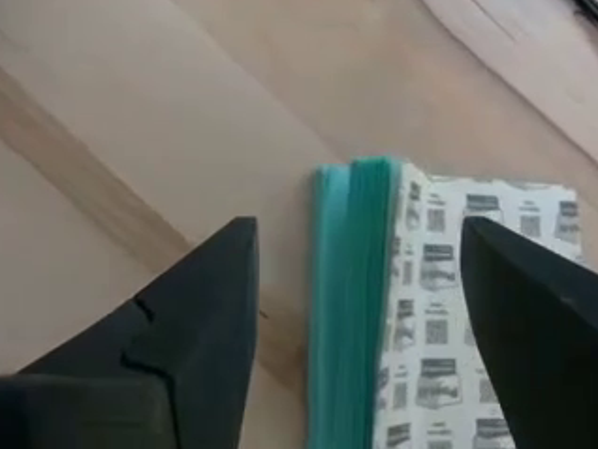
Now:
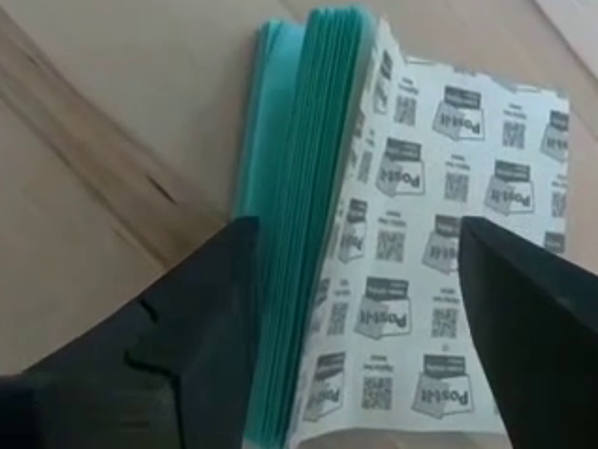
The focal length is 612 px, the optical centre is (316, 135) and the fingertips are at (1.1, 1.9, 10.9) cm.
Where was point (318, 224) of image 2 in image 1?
[374, 326]
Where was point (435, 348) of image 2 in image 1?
[484, 412]
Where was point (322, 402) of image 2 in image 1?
out of view
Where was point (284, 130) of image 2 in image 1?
[344, 253]
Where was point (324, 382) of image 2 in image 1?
[395, 448]
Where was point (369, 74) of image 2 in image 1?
[399, 207]
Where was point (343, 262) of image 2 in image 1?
[398, 351]
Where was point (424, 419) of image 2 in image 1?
out of view
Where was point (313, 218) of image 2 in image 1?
[369, 322]
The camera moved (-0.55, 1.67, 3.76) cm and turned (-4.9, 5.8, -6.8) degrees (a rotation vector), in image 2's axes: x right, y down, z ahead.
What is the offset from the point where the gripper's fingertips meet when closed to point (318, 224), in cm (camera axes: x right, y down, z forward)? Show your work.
Match in image 1: (374, 326)
Lens distortion: small
Without the rotation = (374, 326) rotated by (4.9, -5.8, 6.8) degrees = (292, 271)
Parallax in y = 271 - 224 = 47 px
Pixels from centre = 271 - 135 = 136 px
Depth = (focal length × move down - pixels from centre × move ahead) / parallax = (612 × 1.67 - 136 × 3.76) / 47 = (1022.04 - 511.36) / 47 = 510.68 / 47 = 10.9 cm
Right of the camera = (x - centre x) × depth / focal length = (318 - 316) × 10.9 / 612 = 0.0 cm
Down from the camera = (y - centre y) × depth / focal length = (224 - 135) × 10.9 / 612 = 1.6 cm
From the fingertips = (right, down, depth) - fingertips = (0.0, 1.6, 10.9) - (1.1, 1.9, 10.9) = (-1.1, -0.3, 0.0) cm
Between the fingers? yes
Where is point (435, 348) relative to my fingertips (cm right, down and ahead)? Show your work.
Match in image 1: (484, 412)
Lens distortion: small
Without the rotation = (484, 412) rotated by (4.9, -5.8, 6.8) degrees = (386, 360)
Parallax in x = 386 - 435 = -49 px
Pixels from centre = 386 - 316 = 70 px
Depth = (focal length × move right - pixels from centre × move ahead) / parallax = (612 × (-0.55) - 70 × 3.76) / (-49) = (-336.6 - 263.2) / (-49) = -599.8 / (-49) = 12.2 cm
Right of the camera = (x - centre x) × depth / focal length = (435 - 316) × 12.2 / 612 = 2.4 cm
Down from the camera = (y - centre y) × depth / focal length = (348 - 135) × 12.2 / 612 = 4.2 cm
From the fingertips = (right, down, depth) - fingertips = (2.4, 4.2, 12.2) - (1.1, 1.9, 10.9) = (1.3, 2.3, 1.3) cm
Between the fingers? no
